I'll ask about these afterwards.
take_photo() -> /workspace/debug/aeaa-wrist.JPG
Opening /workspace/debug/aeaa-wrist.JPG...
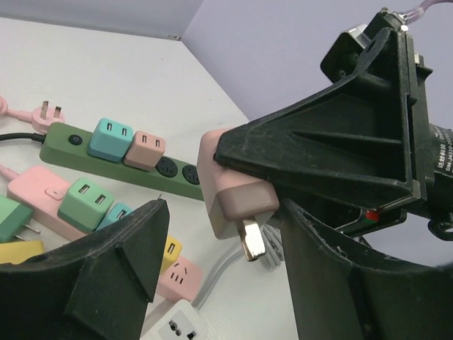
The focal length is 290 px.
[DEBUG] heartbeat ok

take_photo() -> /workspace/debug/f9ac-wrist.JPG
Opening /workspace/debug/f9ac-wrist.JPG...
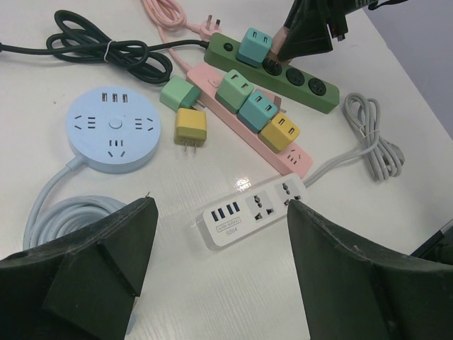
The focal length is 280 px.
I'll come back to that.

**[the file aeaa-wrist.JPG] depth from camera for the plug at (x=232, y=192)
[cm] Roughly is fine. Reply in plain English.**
12 cm from the camera.

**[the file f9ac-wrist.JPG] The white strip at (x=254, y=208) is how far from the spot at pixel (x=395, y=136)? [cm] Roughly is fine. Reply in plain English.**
Estimated: 39 cm.

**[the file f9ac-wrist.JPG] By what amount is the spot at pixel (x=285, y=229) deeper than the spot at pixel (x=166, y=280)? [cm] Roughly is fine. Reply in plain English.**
It's 8 cm deeper.

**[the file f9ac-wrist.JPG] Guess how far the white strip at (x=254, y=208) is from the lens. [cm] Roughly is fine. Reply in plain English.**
Maybe 35 cm.

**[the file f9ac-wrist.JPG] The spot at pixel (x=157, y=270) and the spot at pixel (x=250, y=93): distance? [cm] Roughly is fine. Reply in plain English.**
It's about 25 cm.

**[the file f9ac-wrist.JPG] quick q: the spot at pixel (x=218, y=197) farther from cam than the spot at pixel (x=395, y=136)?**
No

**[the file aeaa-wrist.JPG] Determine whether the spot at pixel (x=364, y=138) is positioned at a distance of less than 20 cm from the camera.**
Yes

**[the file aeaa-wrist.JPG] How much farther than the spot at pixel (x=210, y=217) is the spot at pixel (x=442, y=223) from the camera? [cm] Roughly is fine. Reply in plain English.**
Something like 2 cm.

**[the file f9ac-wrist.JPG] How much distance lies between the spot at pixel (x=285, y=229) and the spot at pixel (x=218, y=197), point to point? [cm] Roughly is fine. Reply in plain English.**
About 11 cm, straight-line.

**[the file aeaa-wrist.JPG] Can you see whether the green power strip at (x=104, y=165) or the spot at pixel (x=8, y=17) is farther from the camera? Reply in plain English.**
The spot at pixel (x=8, y=17) is deeper.

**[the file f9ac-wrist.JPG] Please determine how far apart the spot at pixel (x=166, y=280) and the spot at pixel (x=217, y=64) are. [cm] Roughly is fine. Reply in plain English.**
Around 33 cm.

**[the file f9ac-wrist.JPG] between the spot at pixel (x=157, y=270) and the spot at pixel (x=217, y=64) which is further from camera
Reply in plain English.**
It would be the spot at pixel (x=217, y=64).

